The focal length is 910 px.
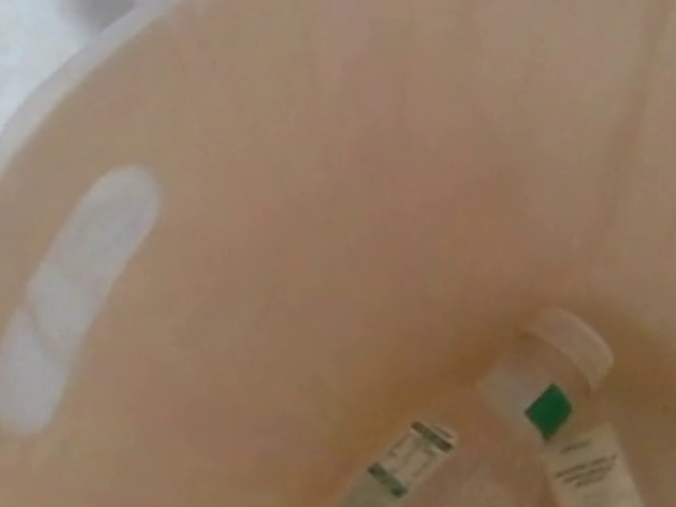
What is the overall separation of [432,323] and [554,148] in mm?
113

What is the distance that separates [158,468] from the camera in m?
0.31

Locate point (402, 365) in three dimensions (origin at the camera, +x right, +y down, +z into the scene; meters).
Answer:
(0.029, 0.051, 0.411)

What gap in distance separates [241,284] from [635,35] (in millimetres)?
156

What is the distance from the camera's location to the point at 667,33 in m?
0.26

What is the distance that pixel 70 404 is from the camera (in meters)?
0.28

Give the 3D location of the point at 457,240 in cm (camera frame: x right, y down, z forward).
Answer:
(4.8, -0.5, 36.7)

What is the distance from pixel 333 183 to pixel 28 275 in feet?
0.37

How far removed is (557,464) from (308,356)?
127mm

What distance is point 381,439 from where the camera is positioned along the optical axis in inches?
16.73

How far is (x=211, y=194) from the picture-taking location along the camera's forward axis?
0.30 m

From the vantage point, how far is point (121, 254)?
28.8 cm

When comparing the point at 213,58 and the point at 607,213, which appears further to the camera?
the point at 607,213

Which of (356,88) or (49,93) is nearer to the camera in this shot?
(49,93)

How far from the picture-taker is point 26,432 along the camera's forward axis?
0.26 meters

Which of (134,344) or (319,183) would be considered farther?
(319,183)

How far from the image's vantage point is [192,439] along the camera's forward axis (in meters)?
0.33
